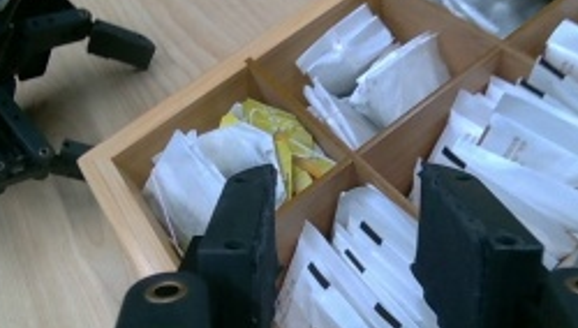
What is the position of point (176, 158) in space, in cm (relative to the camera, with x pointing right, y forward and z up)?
(-4.1, 18.5, 0.2)

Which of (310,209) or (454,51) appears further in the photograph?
(454,51)

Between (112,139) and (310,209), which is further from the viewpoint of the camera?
(112,139)

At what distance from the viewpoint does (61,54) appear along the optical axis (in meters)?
0.385

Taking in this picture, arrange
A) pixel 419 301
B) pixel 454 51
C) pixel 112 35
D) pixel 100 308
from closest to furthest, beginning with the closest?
pixel 419 301 → pixel 454 51 → pixel 100 308 → pixel 112 35

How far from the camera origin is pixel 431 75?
0.667 feet

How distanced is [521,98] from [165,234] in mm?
131

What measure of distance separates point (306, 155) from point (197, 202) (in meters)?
0.043

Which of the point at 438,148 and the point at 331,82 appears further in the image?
the point at 331,82

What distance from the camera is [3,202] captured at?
30.9 cm

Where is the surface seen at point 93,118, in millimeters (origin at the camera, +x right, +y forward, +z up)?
(-127, 333, 29)

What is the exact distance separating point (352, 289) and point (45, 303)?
0.180 meters

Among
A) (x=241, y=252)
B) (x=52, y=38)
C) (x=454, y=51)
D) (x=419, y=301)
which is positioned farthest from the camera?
(x=52, y=38)

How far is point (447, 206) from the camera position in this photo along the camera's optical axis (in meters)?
0.087

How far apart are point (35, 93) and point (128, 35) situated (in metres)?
0.090

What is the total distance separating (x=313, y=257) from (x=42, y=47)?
0.716ft

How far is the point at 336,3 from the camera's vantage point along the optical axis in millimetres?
215

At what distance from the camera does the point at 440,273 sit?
0.089 meters

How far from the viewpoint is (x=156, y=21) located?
0.378m

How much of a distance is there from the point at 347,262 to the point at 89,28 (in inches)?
9.38

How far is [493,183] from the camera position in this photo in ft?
0.488

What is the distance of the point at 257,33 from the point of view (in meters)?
0.341

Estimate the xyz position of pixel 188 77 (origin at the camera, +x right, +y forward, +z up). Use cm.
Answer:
(-6.6, 33.4, 5.7)
